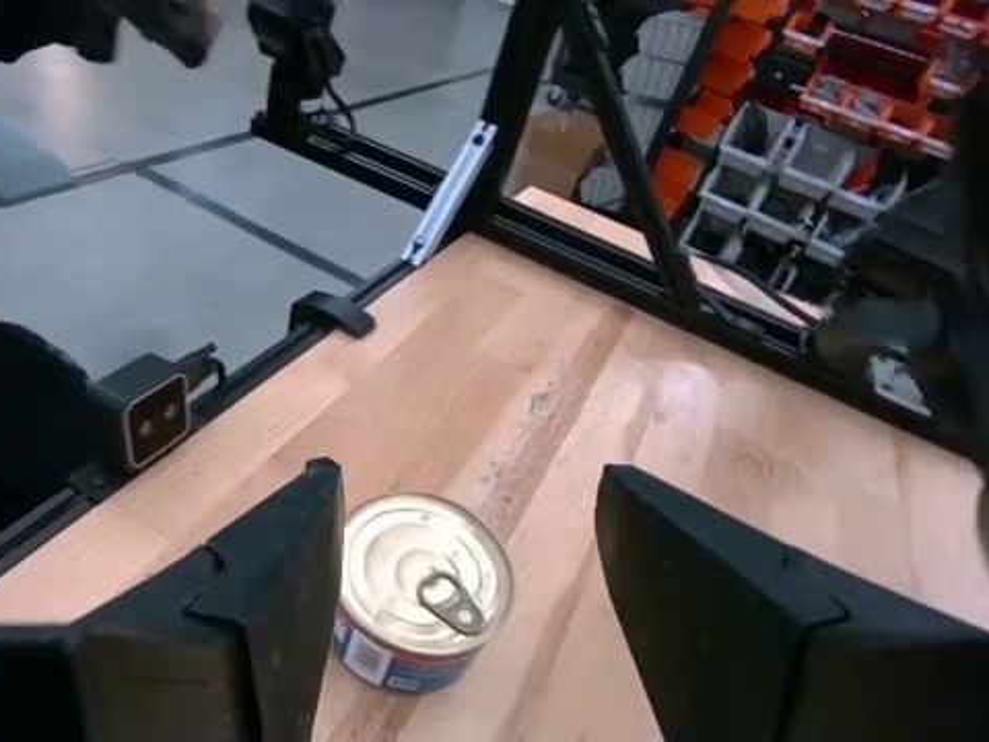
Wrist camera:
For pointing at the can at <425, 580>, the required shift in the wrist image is down.
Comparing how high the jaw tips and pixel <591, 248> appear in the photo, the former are lower.
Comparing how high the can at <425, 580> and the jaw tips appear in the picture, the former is lower.
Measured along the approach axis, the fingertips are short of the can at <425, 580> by 15 centimetres.
